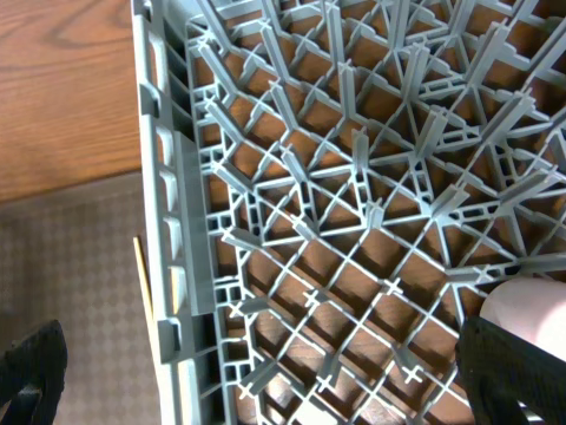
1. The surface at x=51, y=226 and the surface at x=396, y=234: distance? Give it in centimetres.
Approx. 36.1 cm
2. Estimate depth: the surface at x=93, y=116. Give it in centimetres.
Approx. 42.7 cm
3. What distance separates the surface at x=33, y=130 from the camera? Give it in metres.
Approx. 0.441 m
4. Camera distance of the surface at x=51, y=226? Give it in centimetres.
Approx. 40.8 cm
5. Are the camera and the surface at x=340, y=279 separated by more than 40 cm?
No
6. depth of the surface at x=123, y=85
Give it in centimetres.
Approx. 42.7 cm
